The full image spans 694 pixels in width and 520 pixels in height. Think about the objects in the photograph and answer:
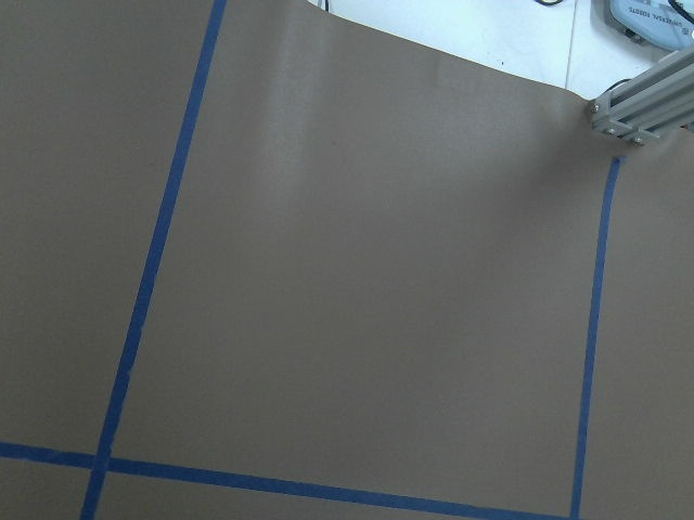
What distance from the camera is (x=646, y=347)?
48.8 cm

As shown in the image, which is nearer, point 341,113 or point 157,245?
point 157,245

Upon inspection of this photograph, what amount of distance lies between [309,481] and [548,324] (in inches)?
9.96

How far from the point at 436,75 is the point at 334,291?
8.75 inches

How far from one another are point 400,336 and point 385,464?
10.5 cm

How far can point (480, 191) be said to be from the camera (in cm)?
46.3

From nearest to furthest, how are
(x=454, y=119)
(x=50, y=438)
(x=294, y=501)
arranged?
(x=50, y=438) < (x=294, y=501) < (x=454, y=119)

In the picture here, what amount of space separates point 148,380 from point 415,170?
28.0 centimetres

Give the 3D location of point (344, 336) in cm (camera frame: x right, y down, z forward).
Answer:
(-0.3, 6.1, 41.7)

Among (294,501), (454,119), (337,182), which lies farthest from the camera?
(454,119)

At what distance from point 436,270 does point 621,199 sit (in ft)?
0.700

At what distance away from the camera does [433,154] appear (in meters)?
0.455

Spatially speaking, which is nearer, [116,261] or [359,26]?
[116,261]

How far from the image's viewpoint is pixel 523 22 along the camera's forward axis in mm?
618

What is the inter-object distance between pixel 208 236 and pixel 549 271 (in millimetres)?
308

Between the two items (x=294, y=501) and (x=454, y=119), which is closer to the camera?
(x=294, y=501)

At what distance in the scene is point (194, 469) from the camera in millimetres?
377

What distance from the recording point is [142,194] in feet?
1.283

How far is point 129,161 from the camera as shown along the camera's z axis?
0.391 meters

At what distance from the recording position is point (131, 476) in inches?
14.44

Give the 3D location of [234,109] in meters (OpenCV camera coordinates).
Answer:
(-0.093, -0.126, 0.416)

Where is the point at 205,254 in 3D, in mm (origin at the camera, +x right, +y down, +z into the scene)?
(-112, -7, 397)

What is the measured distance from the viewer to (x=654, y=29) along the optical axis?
24.94 inches
